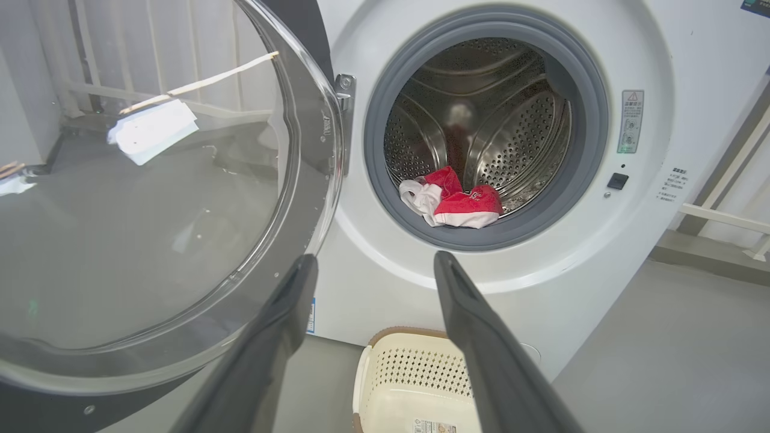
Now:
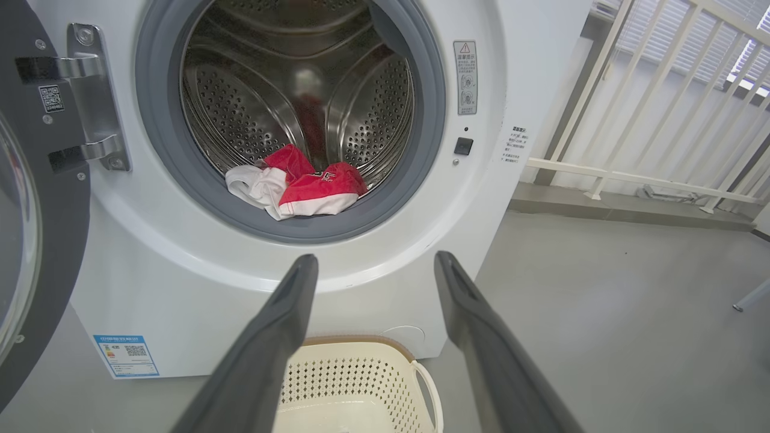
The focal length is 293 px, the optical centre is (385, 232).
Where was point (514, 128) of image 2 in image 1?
[674, 170]
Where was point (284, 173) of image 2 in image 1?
[440, 189]
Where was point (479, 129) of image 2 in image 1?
[637, 167]
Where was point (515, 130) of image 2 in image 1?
[675, 171]
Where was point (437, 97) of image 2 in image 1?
[598, 137]
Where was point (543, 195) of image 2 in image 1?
[688, 246]
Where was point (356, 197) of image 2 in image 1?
[497, 216]
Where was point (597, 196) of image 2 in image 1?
[760, 256]
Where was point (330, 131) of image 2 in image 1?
[471, 157]
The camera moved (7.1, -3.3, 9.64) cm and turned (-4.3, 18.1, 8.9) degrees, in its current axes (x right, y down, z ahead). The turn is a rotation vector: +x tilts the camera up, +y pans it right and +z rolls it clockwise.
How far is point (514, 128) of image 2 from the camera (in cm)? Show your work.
Same point in image 1: (674, 170)
Lens distortion: too large to triangulate
Estimated depth: about 37.5 cm
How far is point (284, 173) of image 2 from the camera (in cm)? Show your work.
Same point in image 1: (440, 189)
Lens distortion: small
With the camera's turn undone = (440, 189) rotated by (4.3, -18.1, -8.9) degrees = (338, 166)
Disparity in x = 338 - 284 = 54 px
Pixels from centre = 338 - 385 = -47 px
Depth = (focal length * move right - pixels from centre * move ahead) / disparity = (293 * 7.1 - (-47) * 9.64) / 54 = (2080.3 - (-453.08)) / 54 = 2533.38 / 54 = 46.9 cm
